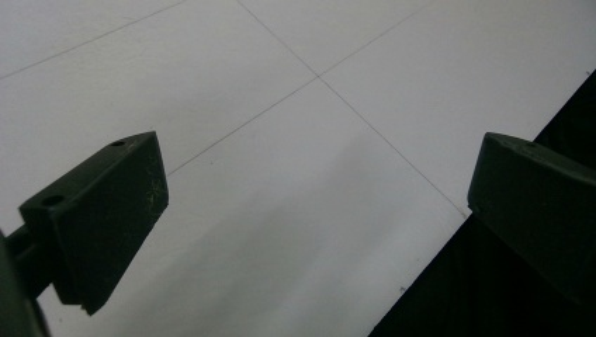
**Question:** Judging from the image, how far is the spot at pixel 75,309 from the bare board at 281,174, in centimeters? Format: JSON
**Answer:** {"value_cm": 10}

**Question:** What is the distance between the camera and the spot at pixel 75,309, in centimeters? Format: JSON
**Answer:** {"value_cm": 11}

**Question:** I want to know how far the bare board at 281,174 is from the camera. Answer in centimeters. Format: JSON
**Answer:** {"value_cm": 15}

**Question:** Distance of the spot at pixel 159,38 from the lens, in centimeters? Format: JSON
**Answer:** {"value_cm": 17}

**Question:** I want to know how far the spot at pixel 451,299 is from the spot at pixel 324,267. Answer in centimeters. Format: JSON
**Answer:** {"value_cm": 6}

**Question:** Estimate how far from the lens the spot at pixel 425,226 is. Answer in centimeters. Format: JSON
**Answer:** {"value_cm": 15}

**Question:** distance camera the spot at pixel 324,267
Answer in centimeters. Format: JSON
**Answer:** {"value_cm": 13}

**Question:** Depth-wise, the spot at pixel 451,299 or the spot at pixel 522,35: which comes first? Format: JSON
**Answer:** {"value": "spot at pixel 451,299"}

